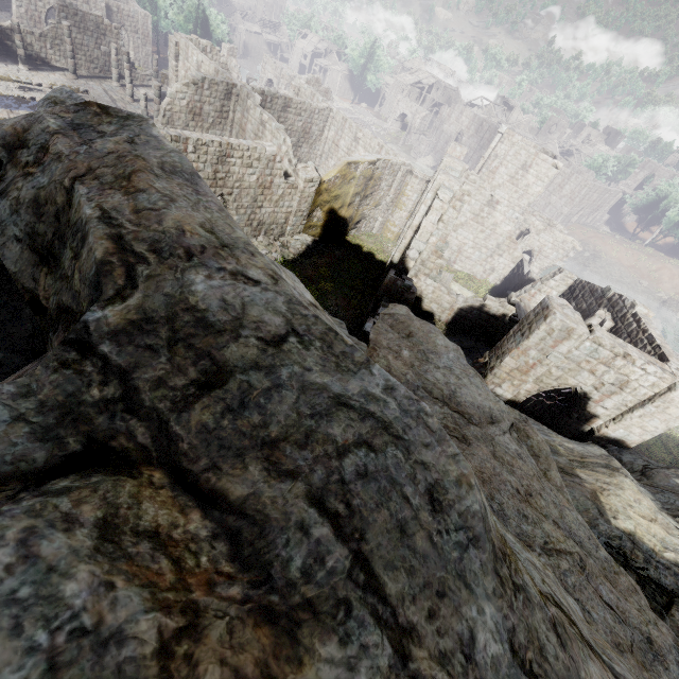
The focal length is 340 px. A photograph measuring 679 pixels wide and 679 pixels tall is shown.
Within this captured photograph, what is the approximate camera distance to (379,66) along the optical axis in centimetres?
7700

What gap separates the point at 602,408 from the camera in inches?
484

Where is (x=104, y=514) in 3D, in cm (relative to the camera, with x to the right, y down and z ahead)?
(-58, 43, 84)

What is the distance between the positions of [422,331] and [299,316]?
4.27 metres

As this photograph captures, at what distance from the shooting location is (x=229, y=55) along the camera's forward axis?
39500mm

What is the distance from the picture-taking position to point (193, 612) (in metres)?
0.76

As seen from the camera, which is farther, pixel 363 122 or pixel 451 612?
pixel 363 122

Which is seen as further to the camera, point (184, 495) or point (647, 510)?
point (647, 510)

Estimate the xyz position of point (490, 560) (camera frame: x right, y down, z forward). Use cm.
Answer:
(55, 81, 125)

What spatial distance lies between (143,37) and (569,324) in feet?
194

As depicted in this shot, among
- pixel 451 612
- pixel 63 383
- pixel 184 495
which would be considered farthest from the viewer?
pixel 63 383

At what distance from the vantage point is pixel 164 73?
3731 cm

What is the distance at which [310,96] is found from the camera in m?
32.2

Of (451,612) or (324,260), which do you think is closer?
(451,612)

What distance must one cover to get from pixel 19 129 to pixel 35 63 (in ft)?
147

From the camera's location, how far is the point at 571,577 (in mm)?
3189

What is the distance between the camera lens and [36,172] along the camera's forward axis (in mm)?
1938

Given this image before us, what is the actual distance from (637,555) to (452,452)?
733 centimetres

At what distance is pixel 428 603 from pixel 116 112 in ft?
10.5

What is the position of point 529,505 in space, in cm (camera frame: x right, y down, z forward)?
(209, 182, 372)

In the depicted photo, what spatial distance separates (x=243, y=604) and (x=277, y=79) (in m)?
60.4

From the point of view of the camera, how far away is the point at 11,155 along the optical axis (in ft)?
6.98

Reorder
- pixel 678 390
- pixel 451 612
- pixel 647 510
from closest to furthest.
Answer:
pixel 451 612
pixel 647 510
pixel 678 390
